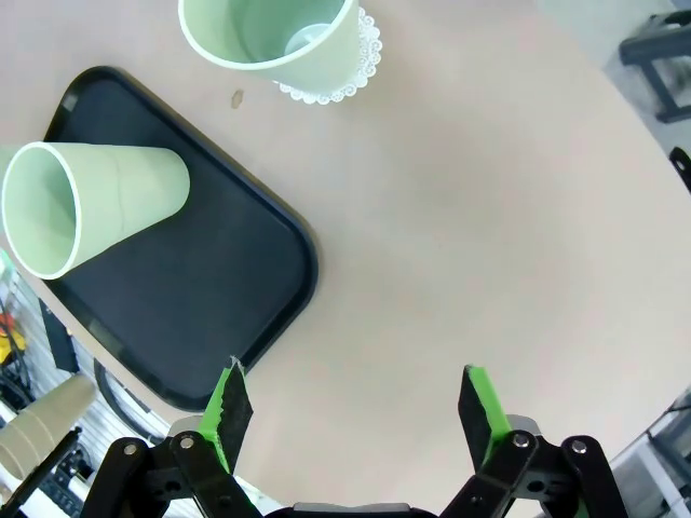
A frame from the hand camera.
Query: How far apart, point to point, are the surface at (208, 114) and the surface at (577, 460), in cm? Format: JSON
Result: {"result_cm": 34.9}
Query: Checking: how far is the surface at (258, 307) from my camera right now, in cm? Format: JSON
Result: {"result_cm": 35.8}
Query: What's the camera depth reading for the surface at (577, 460), in cm? Format: JSON
Result: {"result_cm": 7.8}
Query: Is the surface at (588, 124) less than 40cm out from the lens? Format: JSON
Result: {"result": true}
Query: Work out how far the surface at (308, 259) is from the camera's viewpoint. Use cm. Format: JSON
Result: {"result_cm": 33.5}
Query: the camera and the surface at (208, 114) less than 20cm apart? Format: JSON
Result: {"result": false}
Query: Report the depth value at the surface at (420, 30). Use cm. Format: JSON
Result: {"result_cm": 27.5}
